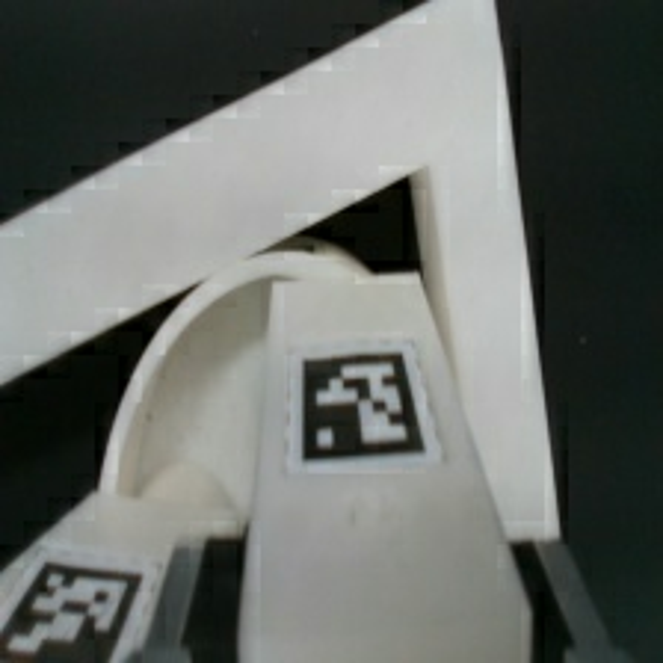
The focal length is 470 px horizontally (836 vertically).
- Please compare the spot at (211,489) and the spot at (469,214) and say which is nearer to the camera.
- The spot at (469,214)
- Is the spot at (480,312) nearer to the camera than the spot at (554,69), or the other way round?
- The spot at (480,312)
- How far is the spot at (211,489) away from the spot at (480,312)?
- 8.2 cm
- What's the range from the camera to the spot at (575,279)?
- 14.8 cm
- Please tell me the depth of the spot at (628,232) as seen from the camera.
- 14.7 cm
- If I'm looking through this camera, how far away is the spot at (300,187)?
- 11.2 cm
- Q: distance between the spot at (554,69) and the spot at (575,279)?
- 3.7 cm
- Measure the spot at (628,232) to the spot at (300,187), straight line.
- 10.6 cm
